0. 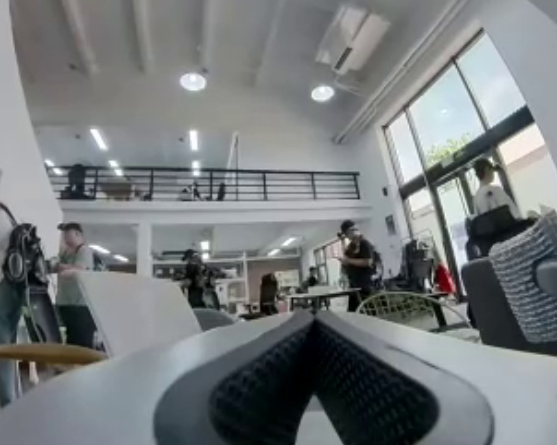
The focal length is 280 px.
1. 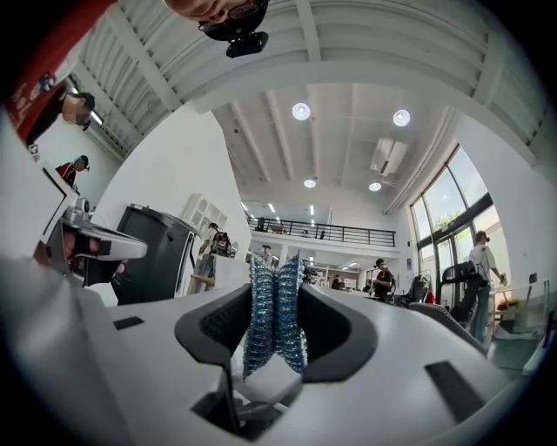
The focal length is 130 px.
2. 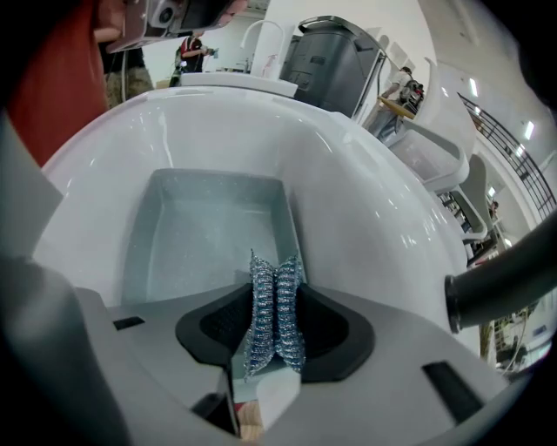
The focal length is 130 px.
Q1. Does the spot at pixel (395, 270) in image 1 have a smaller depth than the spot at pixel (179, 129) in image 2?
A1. No.

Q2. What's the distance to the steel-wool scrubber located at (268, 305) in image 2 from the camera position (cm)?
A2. ~8 centimetres.

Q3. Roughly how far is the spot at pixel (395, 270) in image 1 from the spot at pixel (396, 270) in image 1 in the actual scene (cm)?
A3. ~6 centimetres.

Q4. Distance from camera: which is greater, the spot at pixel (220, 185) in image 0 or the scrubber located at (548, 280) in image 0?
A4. The spot at pixel (220, 185) in image 0.

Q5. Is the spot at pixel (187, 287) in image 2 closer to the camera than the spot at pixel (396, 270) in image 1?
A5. Yes.

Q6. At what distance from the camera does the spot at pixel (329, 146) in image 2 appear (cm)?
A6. ~14 centimetres.

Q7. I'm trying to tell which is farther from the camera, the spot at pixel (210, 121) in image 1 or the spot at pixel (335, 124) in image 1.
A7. The spot at pixel (335, 124) in image 1.

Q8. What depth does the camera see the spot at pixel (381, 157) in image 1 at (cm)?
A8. ~350 centimetres.

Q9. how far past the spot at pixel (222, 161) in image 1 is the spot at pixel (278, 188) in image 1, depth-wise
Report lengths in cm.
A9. ~435 centimetres.

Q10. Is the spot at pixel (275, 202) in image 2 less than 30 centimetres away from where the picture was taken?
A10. Yes.

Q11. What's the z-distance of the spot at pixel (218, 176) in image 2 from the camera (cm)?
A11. ~14 centimetres.

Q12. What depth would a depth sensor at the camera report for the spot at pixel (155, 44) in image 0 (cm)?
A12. ~527 centimetres.

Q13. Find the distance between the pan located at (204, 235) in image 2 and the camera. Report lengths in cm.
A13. ~14 centimetres.

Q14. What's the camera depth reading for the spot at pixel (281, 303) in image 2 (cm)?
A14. ~8 centimetres.

